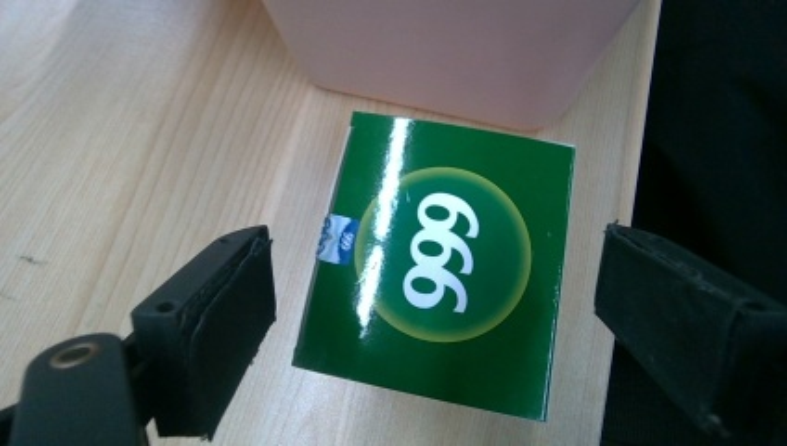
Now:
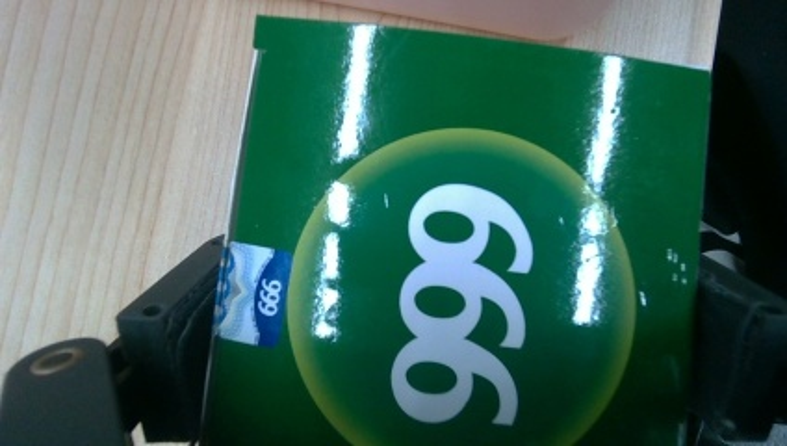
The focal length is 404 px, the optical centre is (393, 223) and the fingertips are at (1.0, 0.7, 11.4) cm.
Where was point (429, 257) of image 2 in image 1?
[426, 226]
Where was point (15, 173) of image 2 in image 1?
[171, 195]
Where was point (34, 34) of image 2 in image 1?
[197, 111]
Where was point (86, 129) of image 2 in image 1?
[219, 170]
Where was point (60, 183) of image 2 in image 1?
[198, 202]
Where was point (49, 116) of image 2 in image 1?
[197, 161]
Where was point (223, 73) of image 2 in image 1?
[310, 140]
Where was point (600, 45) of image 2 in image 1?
[562, 136]
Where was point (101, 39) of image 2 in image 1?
[237, 116]
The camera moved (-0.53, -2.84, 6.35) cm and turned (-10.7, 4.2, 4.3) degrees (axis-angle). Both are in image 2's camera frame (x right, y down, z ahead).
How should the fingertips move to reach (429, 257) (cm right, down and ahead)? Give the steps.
In image 1: (426, 226)
Lens distortion: small
Without the rotation = (426, 226) rotated by (10.7, -4.2, -4.3) degrees = (394, 149)
Parallax in y = 149 - 257 = -108 px
Pixels from centre = 149 - 223 = -74 px
Depth = (focal length · move down - pixels from centre · move ahead) / parallax = (404 · (-2.84) - (-74) · 6.35) / (-108) = (-1147.36 - (-469.9)) / (-108) = -677.46 / (-108) = 6.3 cm
Right of the camera = (x - centre x) · depth / focal length = (429 - 393) · 6.3 / 404 = 0.6 cm
Down from the camera = (y - centre y) · depth / focal length = (257 - 223) · 6.3 / 404 = 0.5 cm
Offset = (right, down, depth) - fingertips = (0.6, 0.5, 6.3) - (1.0, 0.7, 11.4) = (-0.4, -0.2, -5.1) cm
Is that point where the fingertips would close? maybe
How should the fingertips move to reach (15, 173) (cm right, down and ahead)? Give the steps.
In image 1: (171, 195)
Lens distortion: small
Without the rotation = (171, 195) rotated by (10.7, -4.2, -4.3) degrees = (119, 134)
Parallax in x = 119 - 15 = 104 px
Pixels from centre = 119 - 393 = -274 px
Depth = (focal length · move right - pixels from centre · move ahead) / parallax = (404 · (-0.53) - (-274) · 6.35) / 104 = (-214.12 - (-1739.9)) / 104 = 1525.78 / 104 = 14.7 cm
Right of the camera = (x - centre x) · depth / focal length = (15 - 393) · 14.7 / 404 = -13.8 cm
Down from the camera = (y - centre y) · depth / focal length = (173 - 223) · 14.7 / 404 = -1.8 cm
Offset = (right, down, depth) - fingertips = (-13.8, -1.8, 14.7) - (1.0, 0.7, 11.4) = (-14.8, -2.5, 3.3) cm
Is that point where the fingertips would close? no
